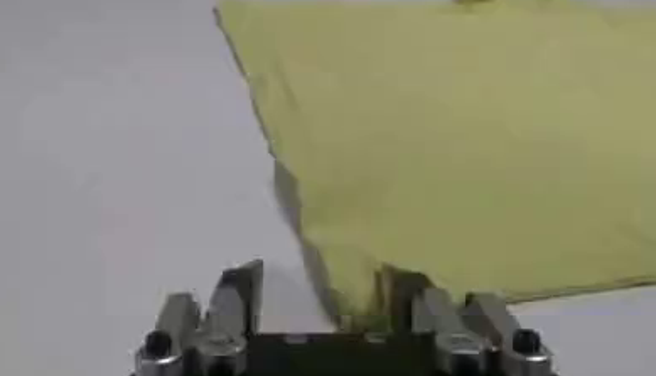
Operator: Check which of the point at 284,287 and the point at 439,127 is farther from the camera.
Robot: the point at 439,127
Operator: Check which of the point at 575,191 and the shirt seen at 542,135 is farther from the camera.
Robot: the shirt seen at 542,135
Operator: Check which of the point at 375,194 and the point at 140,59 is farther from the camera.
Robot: the point at 140,59
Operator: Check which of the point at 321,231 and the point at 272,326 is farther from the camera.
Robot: the point at 321,231
